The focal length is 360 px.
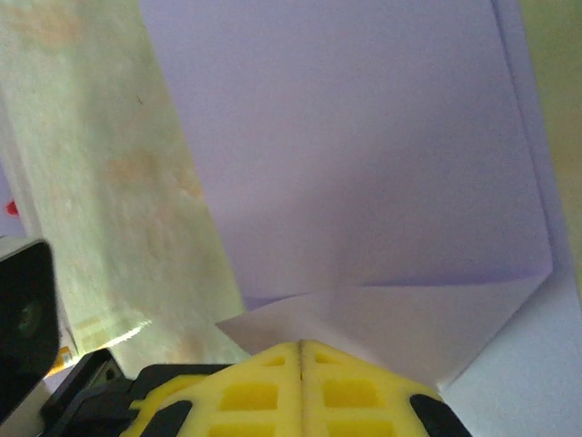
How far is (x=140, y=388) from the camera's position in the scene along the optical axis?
119 mm

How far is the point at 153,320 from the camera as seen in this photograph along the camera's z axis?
21.8 centimetres

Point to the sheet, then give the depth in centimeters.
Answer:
(356,156), 8.4 centimeters

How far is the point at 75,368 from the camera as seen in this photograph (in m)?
0.14

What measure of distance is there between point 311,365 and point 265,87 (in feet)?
0.24

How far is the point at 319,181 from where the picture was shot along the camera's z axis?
0.09 m

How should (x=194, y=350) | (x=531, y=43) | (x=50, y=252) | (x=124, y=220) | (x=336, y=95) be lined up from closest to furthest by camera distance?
(x=531, y=43)
(x=336, y=95)
(x=50, y=252)
(x=194, y=350)
(x=124, y=220)

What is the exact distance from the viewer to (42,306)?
10.6cm

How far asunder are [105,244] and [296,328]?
19.3 cm

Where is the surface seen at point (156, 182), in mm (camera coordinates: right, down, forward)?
(-63, -17, 162)

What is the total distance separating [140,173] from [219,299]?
74 mm

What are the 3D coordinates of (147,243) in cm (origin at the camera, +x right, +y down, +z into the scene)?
(-7.9, 1.3, 19.0)

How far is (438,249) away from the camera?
7.6 centimetres

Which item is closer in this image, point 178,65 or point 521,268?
point 521,268

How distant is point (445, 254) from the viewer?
2.96 inches

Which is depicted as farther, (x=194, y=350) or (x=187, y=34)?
(x=194, y=350)

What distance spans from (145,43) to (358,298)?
124 mm

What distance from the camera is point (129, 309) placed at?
0.806 feet
